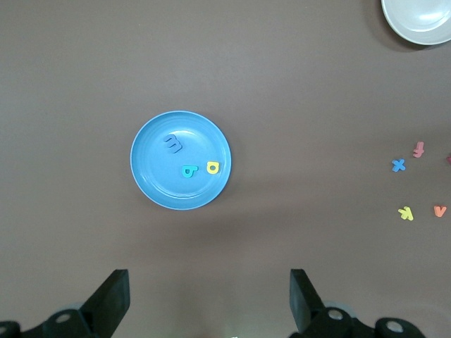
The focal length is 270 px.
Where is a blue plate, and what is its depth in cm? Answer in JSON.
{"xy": [180, 158], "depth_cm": 55.4}
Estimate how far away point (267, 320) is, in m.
0.634
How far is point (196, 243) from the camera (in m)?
0.594
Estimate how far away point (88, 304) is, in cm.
11.5
